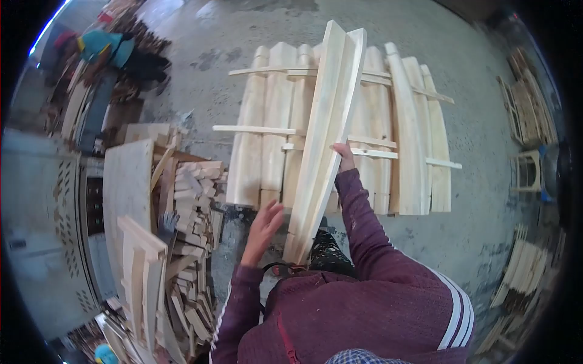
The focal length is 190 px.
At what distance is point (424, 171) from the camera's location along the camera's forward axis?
20.27 inches

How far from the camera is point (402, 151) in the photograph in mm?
547

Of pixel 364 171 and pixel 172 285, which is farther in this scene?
pixel 172 285

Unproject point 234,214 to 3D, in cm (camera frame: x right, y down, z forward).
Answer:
(-38.8, 23.0, 137.1)

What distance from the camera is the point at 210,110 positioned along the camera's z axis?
1.404 m

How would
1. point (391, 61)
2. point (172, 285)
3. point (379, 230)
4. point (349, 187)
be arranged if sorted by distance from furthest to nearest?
point (172, 285) > point (391, 61) > point (349, 187) > point (379, 230)

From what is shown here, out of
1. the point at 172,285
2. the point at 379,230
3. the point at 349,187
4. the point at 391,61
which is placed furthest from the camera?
the point at 172,285

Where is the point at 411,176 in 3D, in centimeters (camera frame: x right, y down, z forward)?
(41.4, -2.5, 51.8)

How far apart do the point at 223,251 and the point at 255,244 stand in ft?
3.828

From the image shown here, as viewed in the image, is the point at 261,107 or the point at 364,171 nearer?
the point at 364,171

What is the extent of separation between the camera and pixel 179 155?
2.884 ft

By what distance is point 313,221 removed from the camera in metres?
0.427

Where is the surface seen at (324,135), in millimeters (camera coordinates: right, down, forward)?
(94, -116, 435)

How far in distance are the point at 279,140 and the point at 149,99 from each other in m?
1.800

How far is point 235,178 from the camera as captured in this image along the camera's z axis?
0.662 m

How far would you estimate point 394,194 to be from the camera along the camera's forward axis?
24.65 inches

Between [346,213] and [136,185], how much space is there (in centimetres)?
78.4

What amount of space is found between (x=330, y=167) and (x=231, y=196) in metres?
0.406

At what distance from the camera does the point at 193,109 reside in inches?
56.10

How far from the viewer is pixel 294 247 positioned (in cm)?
43.2

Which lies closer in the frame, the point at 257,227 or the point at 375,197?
the point at 257,227

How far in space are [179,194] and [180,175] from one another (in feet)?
0.362

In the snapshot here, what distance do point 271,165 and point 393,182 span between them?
463 millimetres
